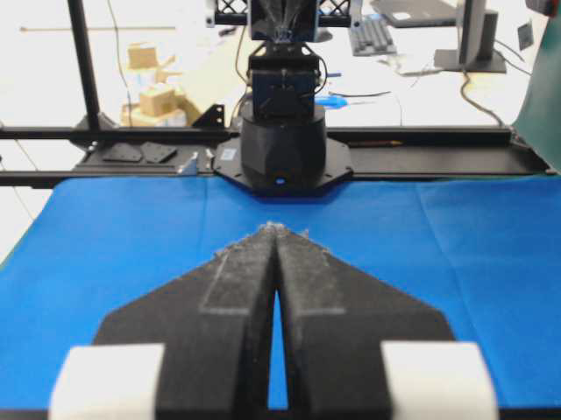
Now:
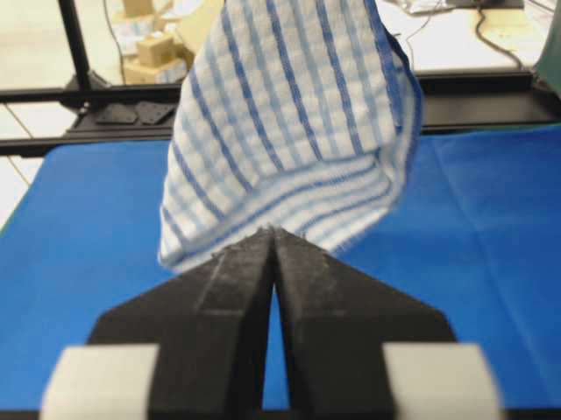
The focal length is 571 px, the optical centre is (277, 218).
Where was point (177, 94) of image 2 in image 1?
[181, 137]
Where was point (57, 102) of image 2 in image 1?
[67, 140]
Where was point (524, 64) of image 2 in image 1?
[505, 122]
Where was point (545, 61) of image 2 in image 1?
[523, 120]
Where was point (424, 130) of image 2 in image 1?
[410, 177]
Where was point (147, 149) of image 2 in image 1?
[151, 183]
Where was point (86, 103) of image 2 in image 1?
[94, 142]
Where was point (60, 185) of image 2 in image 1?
[67, 214]
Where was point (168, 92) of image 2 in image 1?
[173, 135]
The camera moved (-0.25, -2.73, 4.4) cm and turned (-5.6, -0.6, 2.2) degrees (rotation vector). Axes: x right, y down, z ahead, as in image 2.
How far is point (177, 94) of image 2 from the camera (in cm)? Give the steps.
In image 1: (181, 137)
Lens distortion: small
Without the rotation = (181, 137) rotated by (5.6, 0.6, -2.2) degrees = (181, 83)
Parallax in y = 83 - 94 = -11 px
Pixels from centre = 83 - 218 = -135 px
Depth = (focal length * move down - pixels from centre * move ahead) / parallax = (571 * (-2.73) - (-135) * 4.4) / (-11) = (-1558.83 - (-594)) / (-11) = -964.83 / (-11) = 87.7 cm
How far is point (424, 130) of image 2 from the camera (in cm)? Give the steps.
In image 1: (410, 177)
Lens distortion: small
Without the rotation = (410, 177) rotated by (5.6, 0.6, -2.2) degrees = (415, 115)
Parallax in y = 115 - 130 = -15 px
Pixels from centre = 115 - 218 = -103 px
Depth = (focal length * move down - pixels from centre * move ahead) / parallax = (571 * (-2.73) - (-103) * 4.4) / (-15) = (-1558.83 - (-453.2)) / (-15) = -1105.63 / (-15) = 73.7 cm
